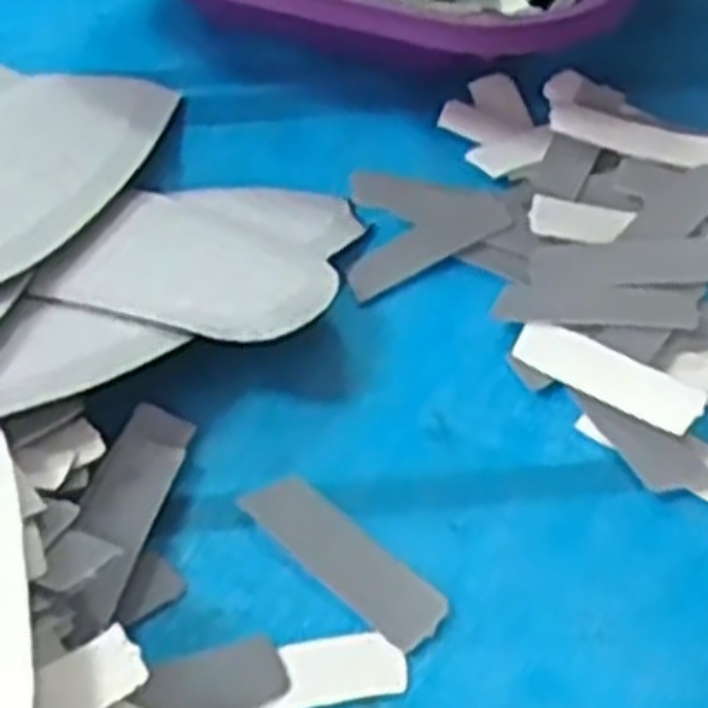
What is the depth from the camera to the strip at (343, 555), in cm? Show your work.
Edges: (259, 489), (435, 633)
True size parallel to the image plane ≈ 4.4 cm
Apparent size = sqrt((435 - 259)^2 + (633 - 489)^2) = 227 px
Focal length ≈ 1180 px
Distance = focal length * true size / apparent size = 1180 * 4.4 / 227 = 22.9 cm
